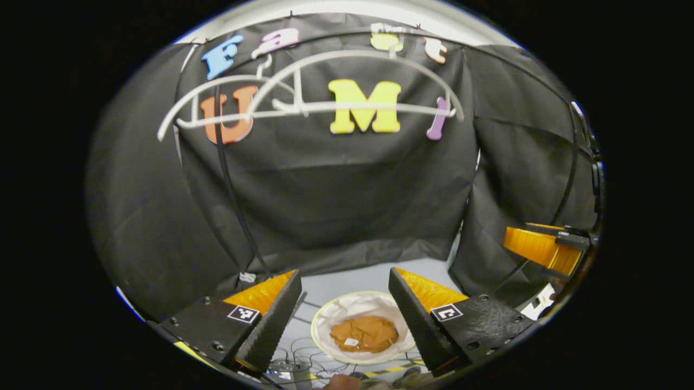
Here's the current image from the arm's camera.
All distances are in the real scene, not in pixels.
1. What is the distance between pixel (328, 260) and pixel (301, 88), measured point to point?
108.6 cm.
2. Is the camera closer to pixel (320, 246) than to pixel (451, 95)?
No.
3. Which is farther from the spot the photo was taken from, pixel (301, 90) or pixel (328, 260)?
Pixel (328, 260).
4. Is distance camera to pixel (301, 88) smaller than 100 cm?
Yes.
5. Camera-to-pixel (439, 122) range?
69.1 cm.
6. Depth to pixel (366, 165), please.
75.1 cm.
